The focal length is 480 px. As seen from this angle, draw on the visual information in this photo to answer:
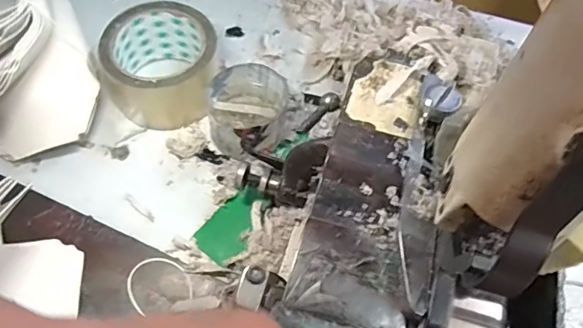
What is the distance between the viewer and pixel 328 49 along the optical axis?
0.48 m

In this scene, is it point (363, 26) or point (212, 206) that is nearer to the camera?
point (212, 206)

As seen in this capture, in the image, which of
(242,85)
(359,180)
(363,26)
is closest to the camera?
(359,180)

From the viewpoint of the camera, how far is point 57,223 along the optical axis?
14.99 inches

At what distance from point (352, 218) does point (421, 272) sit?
48 millimetres

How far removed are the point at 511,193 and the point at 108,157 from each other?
355 millimetres

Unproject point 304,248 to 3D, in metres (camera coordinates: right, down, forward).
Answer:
(0.006, 0.044, 0.244)

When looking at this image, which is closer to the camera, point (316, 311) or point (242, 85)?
point (316, 311)

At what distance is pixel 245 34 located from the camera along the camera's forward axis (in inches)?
20.24

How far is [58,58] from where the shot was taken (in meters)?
0.41

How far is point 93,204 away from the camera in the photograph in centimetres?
40.0

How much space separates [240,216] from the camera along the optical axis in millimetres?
403

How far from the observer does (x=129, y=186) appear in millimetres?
410

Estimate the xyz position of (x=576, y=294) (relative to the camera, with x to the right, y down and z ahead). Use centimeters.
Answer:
(13.9, 6.5, 24.4)

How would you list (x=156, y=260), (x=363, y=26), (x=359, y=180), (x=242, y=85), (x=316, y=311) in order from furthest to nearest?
(x=363, y=26), (x=242, y=85), (x=156, y=260), (x=359, y=180), (x=316, y=311)

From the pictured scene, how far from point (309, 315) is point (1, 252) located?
26.1 centimetres

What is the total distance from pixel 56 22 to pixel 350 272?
13.24 inches

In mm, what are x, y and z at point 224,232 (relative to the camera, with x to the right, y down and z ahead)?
(-57, 58, 395)

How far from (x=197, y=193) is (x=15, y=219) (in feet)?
0.49

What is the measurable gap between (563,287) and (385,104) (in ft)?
0.45

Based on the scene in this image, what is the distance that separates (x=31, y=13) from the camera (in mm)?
355

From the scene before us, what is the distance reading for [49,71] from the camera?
0.40 metres
